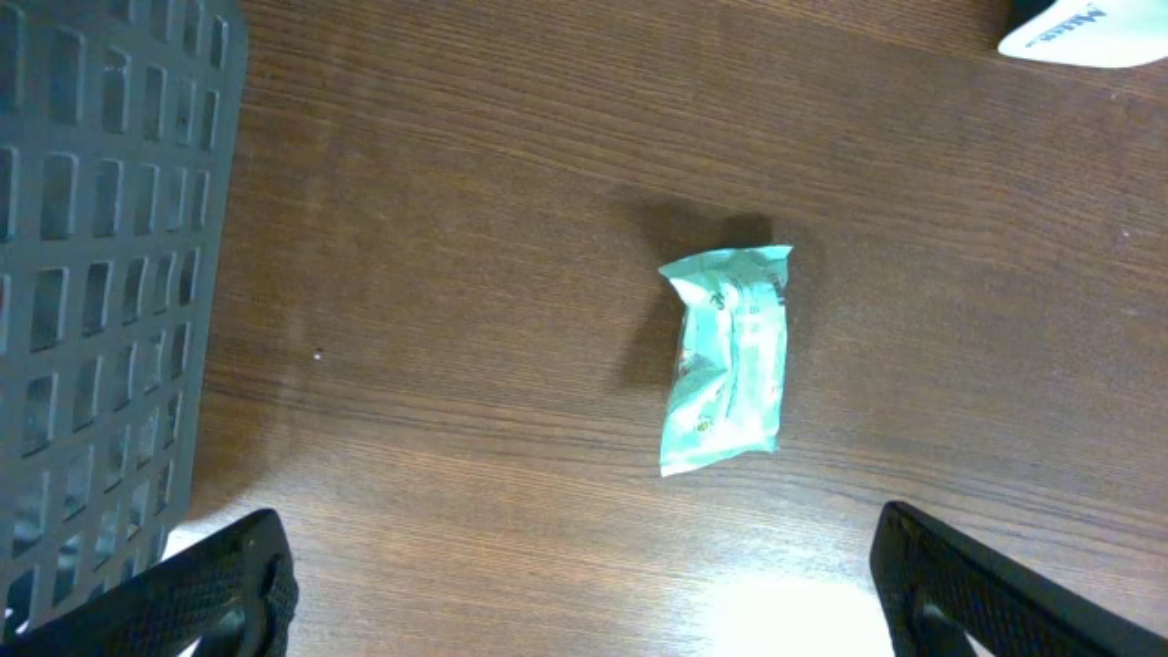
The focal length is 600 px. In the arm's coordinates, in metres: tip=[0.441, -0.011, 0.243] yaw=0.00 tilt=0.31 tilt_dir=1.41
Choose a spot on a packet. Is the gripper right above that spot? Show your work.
Packet: at (727, 281)
Going straight down, the gripper lands at: (563, 323)
Error right in the image ≈ 0.081 m
Error up in the image ≈ 0.028 m
Image right, in the arm's axes = (cos(yaw), sin(yaw)) = (cos(0.00), sin(0.00)) = (1.000, 0.000)
Image up, in the arm's axes = (-sin(yaw), cos(yaw)) = (0.000, 1.000)
Move = error right × image right + error up × image up = 0.081 × (1.000, 0.000) + 0.028 × (0.000, 1.000) = (0.081, 0.028) m
New position = tip + move = (0.441, -0.011) + (0.081, 0.028) = (0.522, 0.017) m
Distance to move = √(0.081² + 0.028²) = 0.086 m
Lined up (within 0.02 m)? 0.086 ≥ 0.02, so no
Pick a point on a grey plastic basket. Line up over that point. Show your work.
Grey plastic basket: at (119, 66)
Going straight down, the gripper lands at: (563, 323)
Error right in the image ≈ -0.161 m
Error up in the image ≈ 0.109 m
Image right, in the arm's axes = (cos(yaw), sin(yaw)) = (cos(0.00), sin(0.00)) = (1.000, 0.000)
Image up, in the arm's axes = (-sin(yaw), cos(yaw)) = (0.000, 1.000)
Move = error right × image right + error up × image up = -0.161 × (1.000, 0.000) + 0.109 × (0.000, 1.000) = (-0.161, 0.109) m
New position = tip + move = (0.441, -0.011) + (-0.161, 0.109) = (0.280, 0.098) m
Distance to move = √((-0.161)² + 0.109²) = 0.194 m
Lined up already (within 0.02 m)? 0.194 ≥ 0.02, so no
